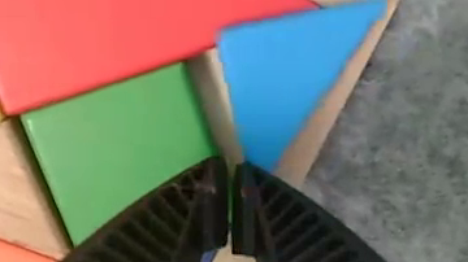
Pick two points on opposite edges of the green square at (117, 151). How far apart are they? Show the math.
True size: about 3.6 cm
Edge pixels: (46, 181), (203, 116)
Apparent size = sqrt((203 - 46)^2 + (181 - 116)^2) = 170 px
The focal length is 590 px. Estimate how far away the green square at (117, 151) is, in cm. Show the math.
Depth = focal length * true size / apparent size = 590 * 3.6 / 170 = 12.5 cm
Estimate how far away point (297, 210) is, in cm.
10.9
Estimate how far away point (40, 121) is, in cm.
12.4
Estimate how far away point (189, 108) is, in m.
0.13
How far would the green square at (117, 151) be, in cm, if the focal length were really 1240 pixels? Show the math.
Depth = focal length * true size / apparent size = 1240 * 3.6 / 170 = 26.3 cm
